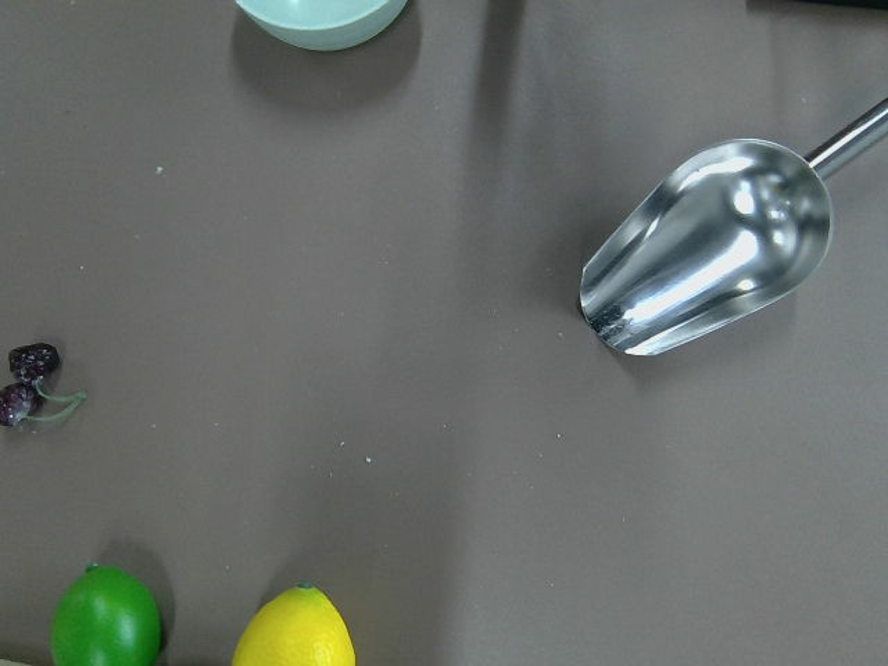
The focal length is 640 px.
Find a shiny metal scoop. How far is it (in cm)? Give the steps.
Location: (729, 235)
Endpoints: (706, 149), (780, 297)
Apparent span = √((780 - 706)² + (297 - 149)²) = 165 px
Physical span ≈ 9.6 cm
Depth = focal length × physical span / apparent span = 640 × 9.6 / 165 = 37.2 cm
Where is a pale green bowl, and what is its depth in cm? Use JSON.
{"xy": [325, 31], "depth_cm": 39.9}
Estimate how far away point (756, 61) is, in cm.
42.6
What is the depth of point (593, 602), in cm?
37.5
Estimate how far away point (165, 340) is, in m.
0.421
